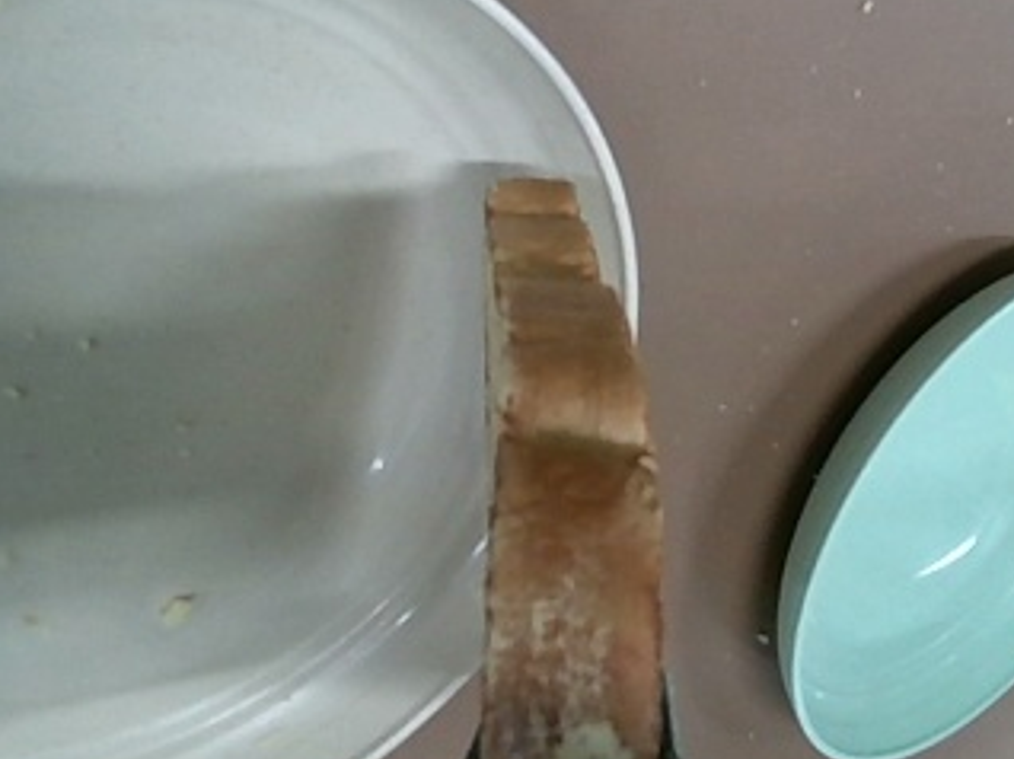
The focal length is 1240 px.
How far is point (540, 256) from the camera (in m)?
0.176
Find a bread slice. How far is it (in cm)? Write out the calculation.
Position in the image: (575, 534)
Edge pixels: (489, 591), (658, 591)
Size in pixels = 658 - 489 = 169 px
True size ≈ 1.6 cm
Distance = focal length × true size / size in pixels = 1240 × 1.6 / 169 = 11.7 cm
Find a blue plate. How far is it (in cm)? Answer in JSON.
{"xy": [986, 479], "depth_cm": 45.5}
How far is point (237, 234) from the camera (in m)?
0.228
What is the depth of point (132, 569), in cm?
24.1
